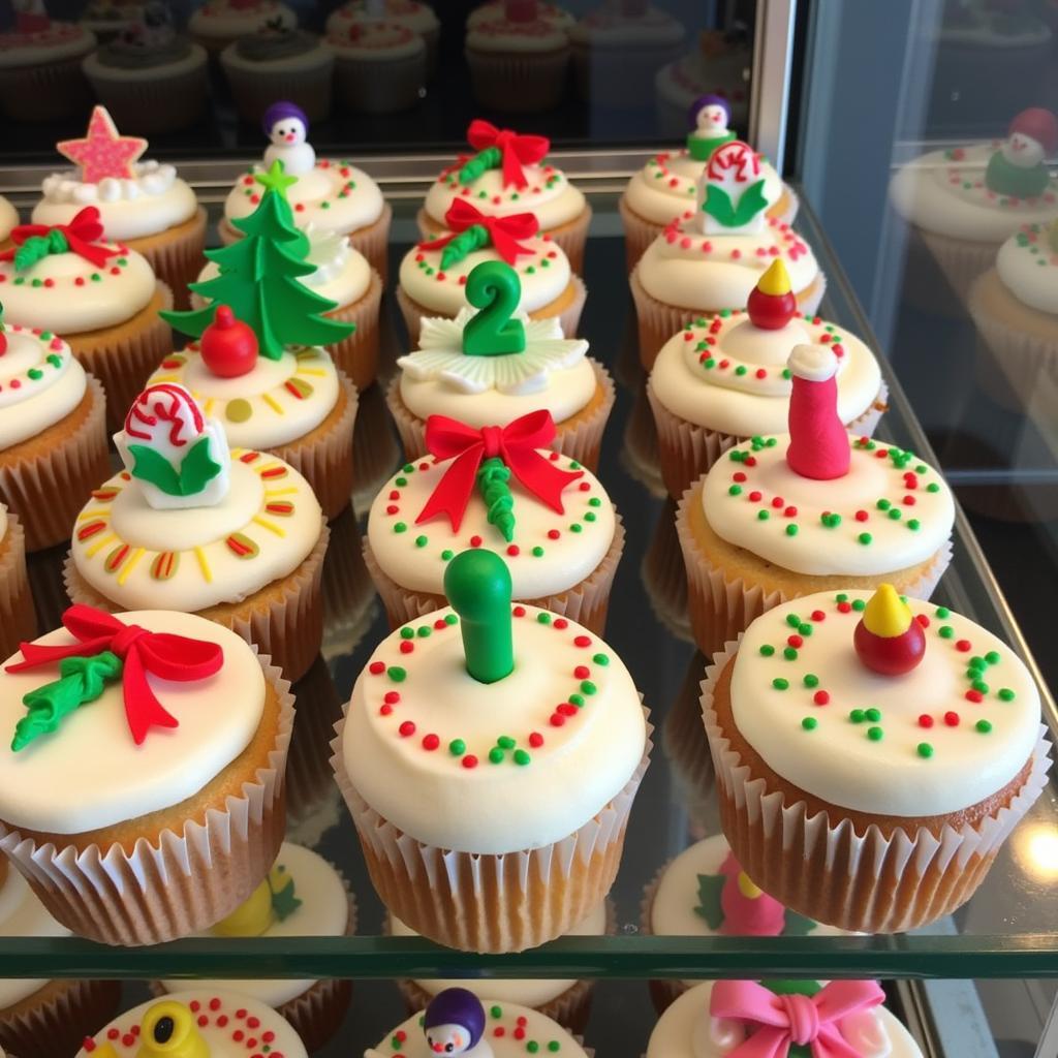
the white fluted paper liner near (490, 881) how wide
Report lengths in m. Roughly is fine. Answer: 0.07
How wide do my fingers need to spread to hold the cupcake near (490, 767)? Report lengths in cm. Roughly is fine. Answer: 7
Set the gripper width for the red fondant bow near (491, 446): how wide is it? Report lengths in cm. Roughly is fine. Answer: 4
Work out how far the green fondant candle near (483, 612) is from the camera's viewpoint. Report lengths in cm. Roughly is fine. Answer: 41
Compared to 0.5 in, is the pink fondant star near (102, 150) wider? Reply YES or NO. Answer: YES
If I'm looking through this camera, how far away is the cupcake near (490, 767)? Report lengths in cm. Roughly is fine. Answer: 41
